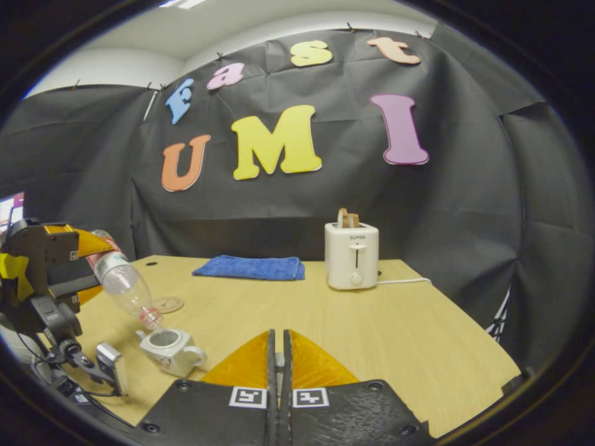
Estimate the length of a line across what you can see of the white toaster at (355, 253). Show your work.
Actual span ≈ 12.6 cm
Endpoints: (325, 253), (378, 253)
Apparent span = 378 − 325 = 53 px
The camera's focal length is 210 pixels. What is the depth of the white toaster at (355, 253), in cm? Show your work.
Depth = focal length × actual span ÷ apparent span = 210 × 12.6 ÷ 53 = 49.9 cm
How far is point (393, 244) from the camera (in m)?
0.65
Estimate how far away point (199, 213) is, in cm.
86.8
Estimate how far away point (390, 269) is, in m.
0.59
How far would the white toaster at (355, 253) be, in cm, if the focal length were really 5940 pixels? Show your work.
Depth = focal length × actual span ÷ apparent span = 5940 × 12.6 ÷ 53 = 1412.2 cm
